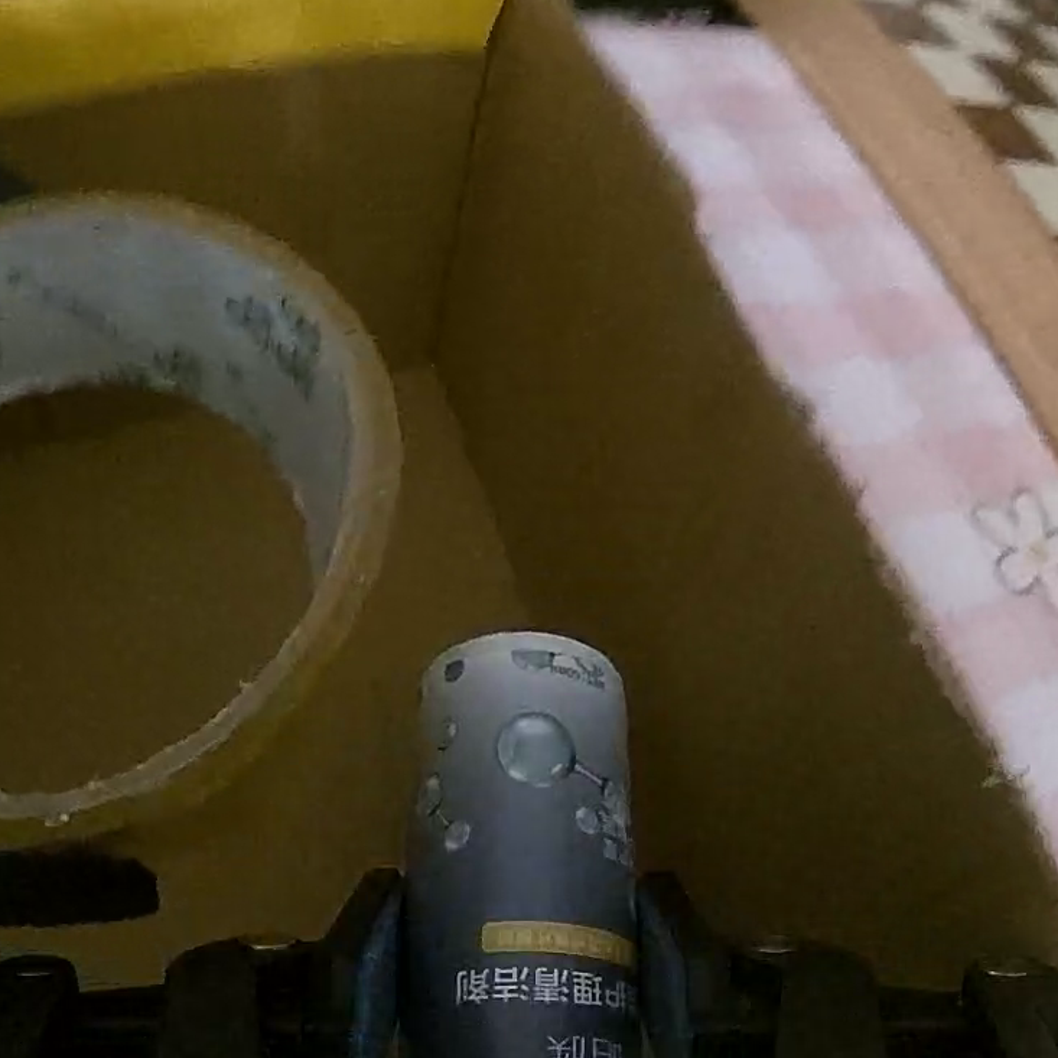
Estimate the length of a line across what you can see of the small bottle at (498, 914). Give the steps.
Actual size ≈ 2.7 cm
Endpoints: (406, 914), (632, 914)
Size in pixels = 632 - 406 = 226 px
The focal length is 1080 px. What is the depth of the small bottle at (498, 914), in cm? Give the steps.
Depth = focal length · actual size / size in pixels = 1080 · 2.7 / 226 = 12.9 cm
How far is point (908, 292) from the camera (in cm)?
30.4
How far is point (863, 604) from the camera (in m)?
0.118
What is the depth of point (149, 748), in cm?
20.5
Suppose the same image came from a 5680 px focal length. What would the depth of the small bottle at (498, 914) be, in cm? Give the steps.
Depth = focal length · actual size / size in pixels = 5680 · 2.7 / 226 = 67.9 cm
